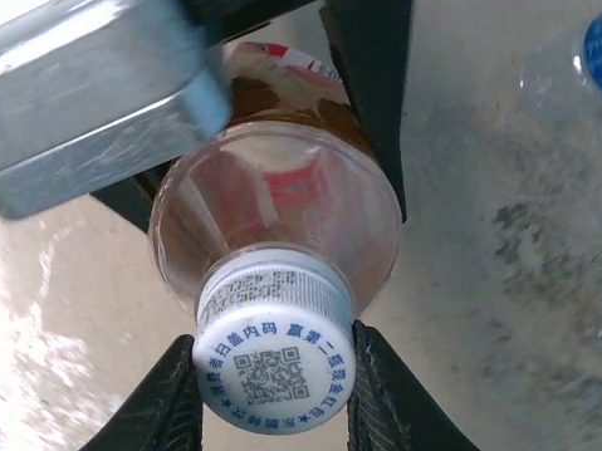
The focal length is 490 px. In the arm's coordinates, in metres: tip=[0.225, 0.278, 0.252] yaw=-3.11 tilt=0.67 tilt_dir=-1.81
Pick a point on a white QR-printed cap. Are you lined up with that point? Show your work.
White QR-printed cap: pixel (273, 354)
Where the gripper would land if lowered straight down: (204, 292)
Gap right in the image ~ -0.003 m
Gap up in the image ~ 0.002 m
Image right, in the arm's axes = (cos(yaw), sin(yaw)) = (cos(-3.11), sin(-3.11)) = (-1.000, -0.032)
Image up, in the arm's axes = (-sin(yaw), cos(yaw)) = (0.032, -1.000)
Move = gap right * image right + gap up * image up = -0.003 * (-1.000, -0.032) + 0.002 * (0.032, -1.000) = (0.003, -0.002) m
Target = tip + move = (0.225, 0.278) + (0.003, -0.002) = (0.228, 0.276) m
Distance to move = sqrt(0.003**2 + (-0.002)**2) = 0.004 m
Lined up (within 0.02 m)? 0.004 < 0.02, so yes
